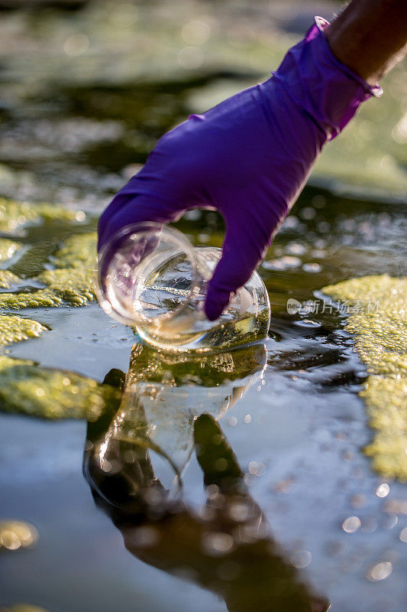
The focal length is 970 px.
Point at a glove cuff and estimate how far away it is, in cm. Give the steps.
Position in the image: (322, 83)
Endpoints: (298, 44), (348, 121)
Apparent size = sqrt((348 - 298)^2 + (121 - 44)^2) = 92 px
True size: about 5.7 cm
Distance from the camera = focal length * true size / apparent size = 970 * 5.7 / 92 = 60.1 cm
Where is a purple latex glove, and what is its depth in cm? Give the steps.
Position in the image: (245, 160)
Endpoints: (101, 245), (341, 63)
Apparent size = sqrt((341 - 101)^2 + (245 - 63)^2) = 301 px
True size: about 19.0 cm
Distance from the camera = focal length * true size / apparent size = 970 * 19.0 / 301 = 61.2 cm
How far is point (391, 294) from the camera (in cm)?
76.6
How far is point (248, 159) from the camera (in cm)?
61.2
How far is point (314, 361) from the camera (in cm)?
66.0
